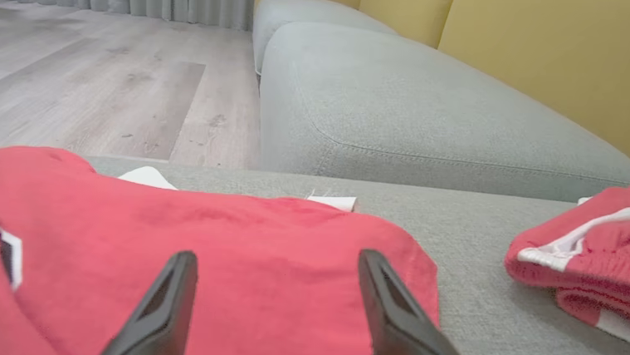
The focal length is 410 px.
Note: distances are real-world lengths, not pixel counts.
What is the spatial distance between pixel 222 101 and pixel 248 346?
159.2cm

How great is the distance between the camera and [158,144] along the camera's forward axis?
1187 millimetres

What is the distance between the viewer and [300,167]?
560 mm

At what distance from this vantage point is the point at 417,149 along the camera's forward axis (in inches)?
21.56

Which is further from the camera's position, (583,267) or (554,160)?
(554,160)

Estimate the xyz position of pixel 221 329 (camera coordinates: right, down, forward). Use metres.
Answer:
(-0.032, 0.052, 0.131)

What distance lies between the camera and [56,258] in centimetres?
11.8

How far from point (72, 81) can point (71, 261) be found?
5.714 feet

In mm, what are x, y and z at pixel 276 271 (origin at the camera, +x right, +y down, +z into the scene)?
(-15, 38, 160)

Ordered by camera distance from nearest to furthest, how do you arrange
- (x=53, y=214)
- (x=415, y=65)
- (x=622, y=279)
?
(x=53, y=214) < (x=622, y=279) < (x=415, y=65)

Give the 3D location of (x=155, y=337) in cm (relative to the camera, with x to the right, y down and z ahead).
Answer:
(-2.9, 2.9, 7.0)

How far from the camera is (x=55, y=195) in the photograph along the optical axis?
0.479 feet

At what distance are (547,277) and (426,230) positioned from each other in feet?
0.254

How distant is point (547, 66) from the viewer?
99.9cm

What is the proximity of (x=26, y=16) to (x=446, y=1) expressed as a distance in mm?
2549

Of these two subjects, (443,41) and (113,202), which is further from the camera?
(443,41)

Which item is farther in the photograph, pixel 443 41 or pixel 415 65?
pixel 443 41

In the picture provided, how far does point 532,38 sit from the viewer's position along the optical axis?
1.065 metres

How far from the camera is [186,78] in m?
1.863

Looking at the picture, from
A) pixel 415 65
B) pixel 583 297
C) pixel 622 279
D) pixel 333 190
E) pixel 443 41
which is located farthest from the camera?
pixel 443 41

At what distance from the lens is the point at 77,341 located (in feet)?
0.331

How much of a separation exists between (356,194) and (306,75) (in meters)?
0.510

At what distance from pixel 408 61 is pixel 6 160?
84.2cm
